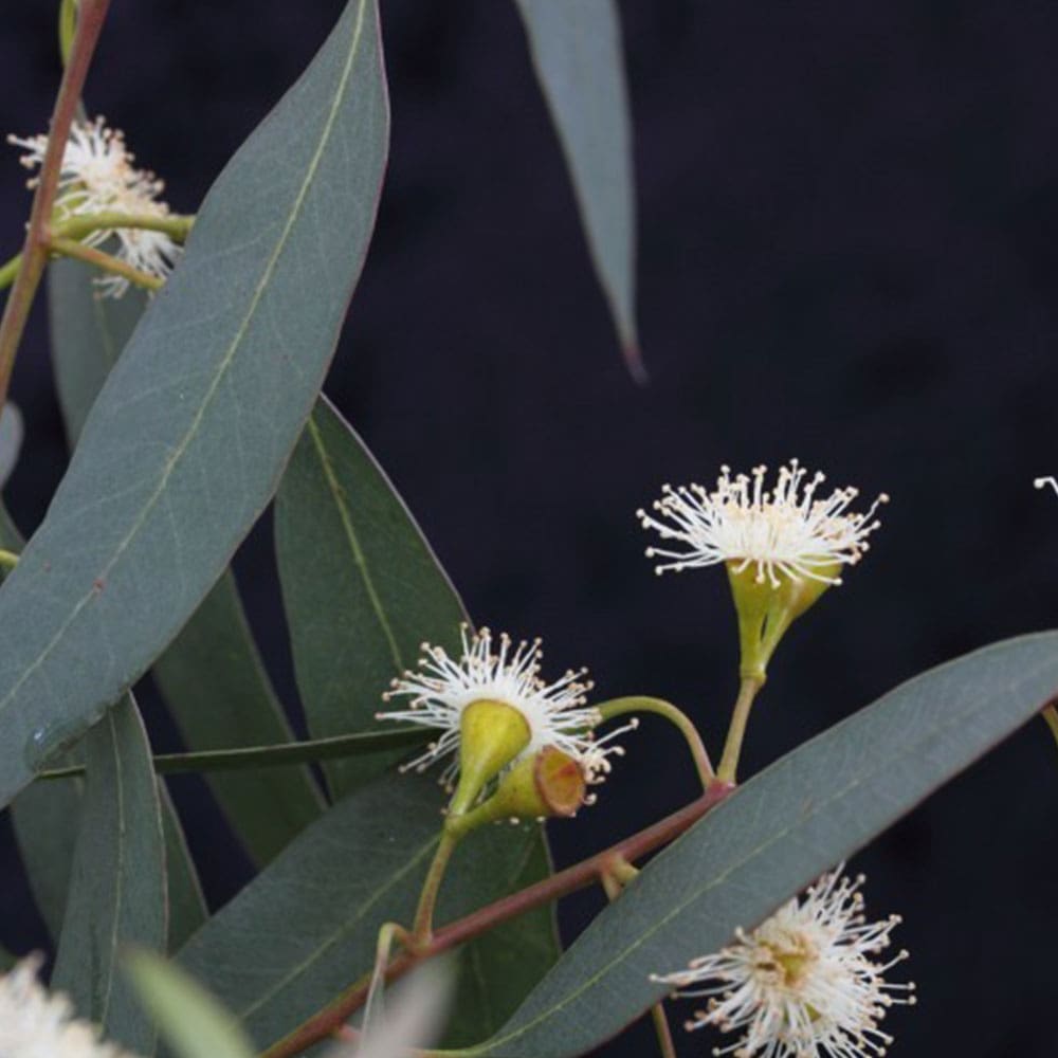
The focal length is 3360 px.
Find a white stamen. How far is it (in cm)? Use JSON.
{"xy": [763, 525], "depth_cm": 23.4}
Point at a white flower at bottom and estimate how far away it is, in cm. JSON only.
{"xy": [506, 688], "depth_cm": 23.4}
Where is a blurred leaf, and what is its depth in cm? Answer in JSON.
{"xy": [217, 631], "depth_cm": 29.1}
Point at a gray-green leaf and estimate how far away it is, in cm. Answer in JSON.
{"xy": [354, 585], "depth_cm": 26.7}
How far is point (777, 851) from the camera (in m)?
0.20
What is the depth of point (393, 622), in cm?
26.4
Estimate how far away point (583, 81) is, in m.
0.20
